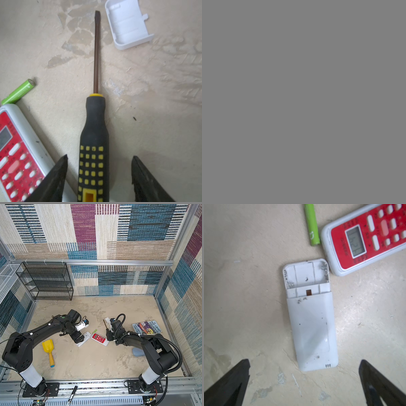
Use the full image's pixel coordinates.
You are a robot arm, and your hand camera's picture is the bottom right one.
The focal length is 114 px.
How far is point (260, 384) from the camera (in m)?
0.168
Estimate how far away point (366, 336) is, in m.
0.156
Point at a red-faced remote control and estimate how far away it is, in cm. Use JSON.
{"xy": [384, 235], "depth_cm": 11.9}
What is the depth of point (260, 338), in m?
0.155
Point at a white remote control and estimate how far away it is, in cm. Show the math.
Location: (310, 323)
Endpoints: (304, 261), (320, 369)
Span in pixels = sqrt((320 - 304)^2 + (369 - 261)^2) = 109 px
Physical span ≈ 12.7 cm
Depth = focal length * physical span / span in pixels = 114 * 12.7 / 109 = 13.3 cm
